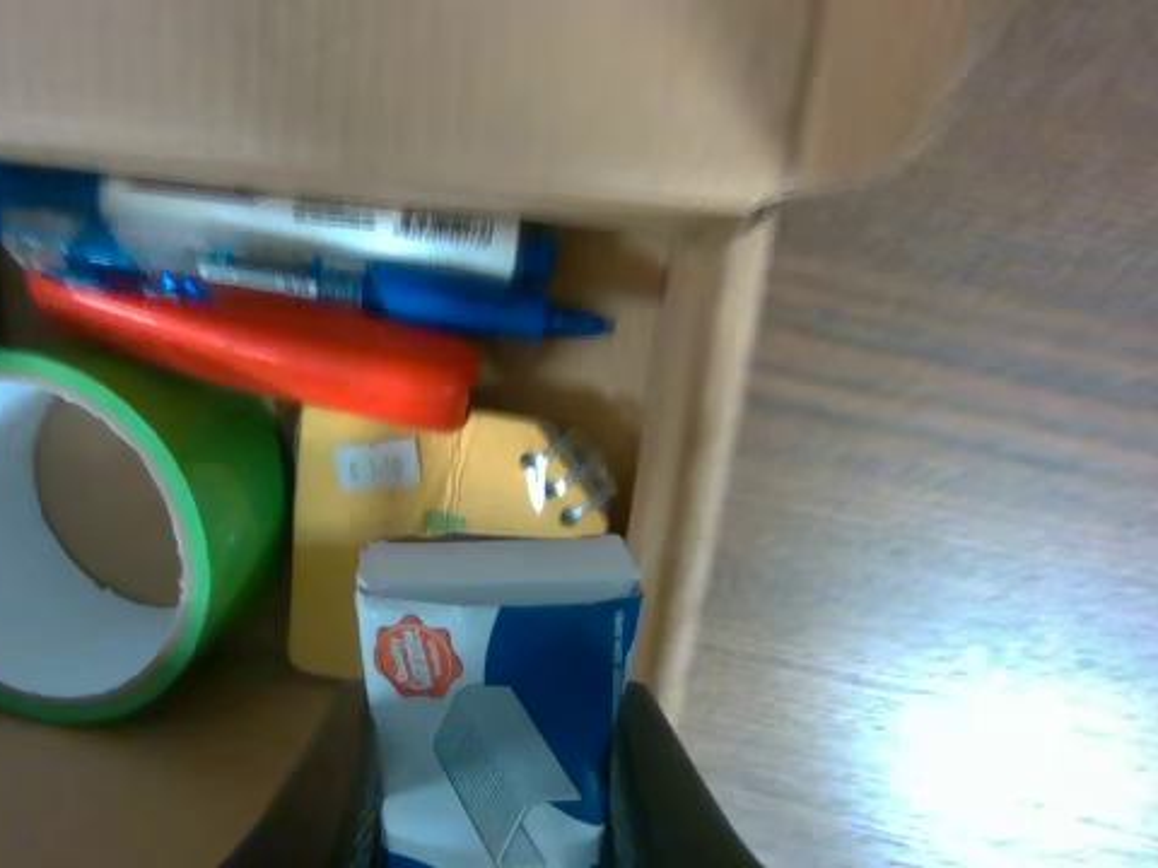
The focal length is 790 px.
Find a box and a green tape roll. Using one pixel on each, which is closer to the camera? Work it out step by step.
Box: pixel (500, 616), depth ~ 7.9 cm
Green tape roll: pixel (66, 652), depth ~ 20.4 cm
Comparison: 7.9 < 20.4
Answer: box
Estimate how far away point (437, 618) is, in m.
0.08
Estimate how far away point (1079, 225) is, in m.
0.18
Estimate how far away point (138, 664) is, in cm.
19.5
